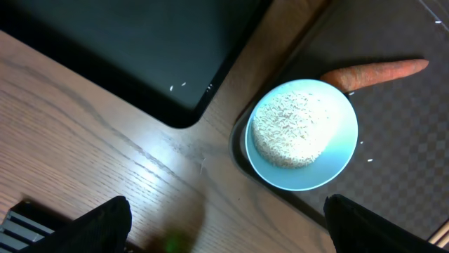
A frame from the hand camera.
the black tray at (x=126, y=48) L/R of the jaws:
left
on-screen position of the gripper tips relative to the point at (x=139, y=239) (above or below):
above
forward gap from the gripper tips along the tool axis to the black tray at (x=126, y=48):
7.7 inches
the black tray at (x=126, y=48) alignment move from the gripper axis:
left 4.4 inches / up 1.5 inches
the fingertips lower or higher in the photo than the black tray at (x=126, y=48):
lower
